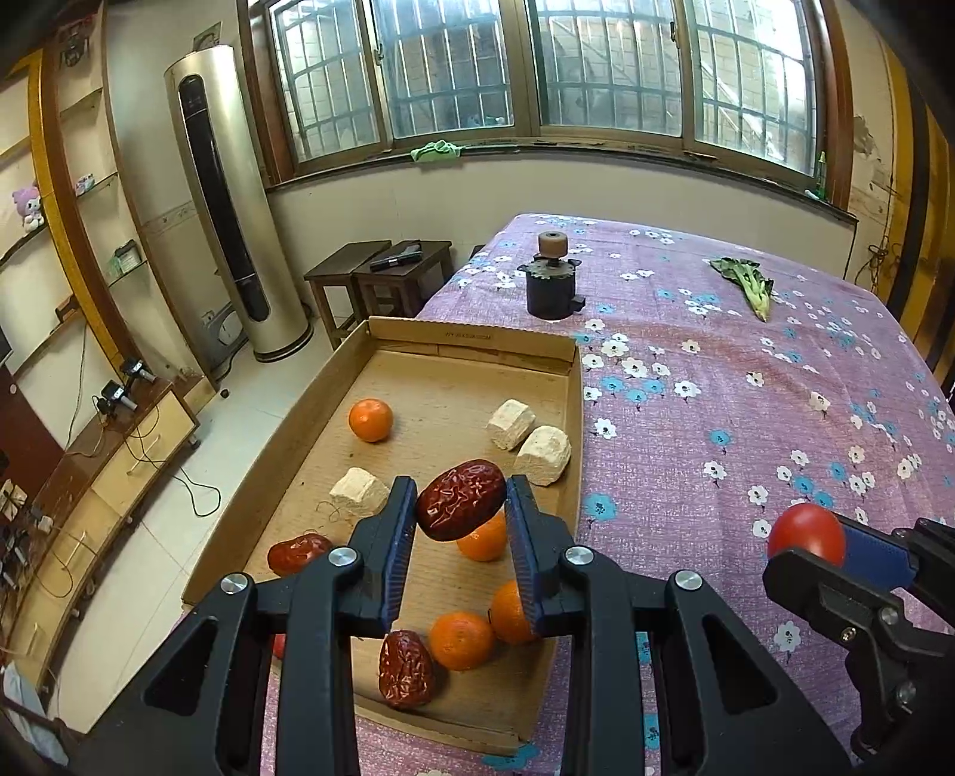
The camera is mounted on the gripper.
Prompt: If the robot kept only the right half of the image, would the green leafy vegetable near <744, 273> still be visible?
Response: yes

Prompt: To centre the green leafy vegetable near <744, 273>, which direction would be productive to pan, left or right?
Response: right

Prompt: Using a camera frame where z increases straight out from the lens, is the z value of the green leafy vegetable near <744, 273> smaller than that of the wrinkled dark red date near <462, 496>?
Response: no

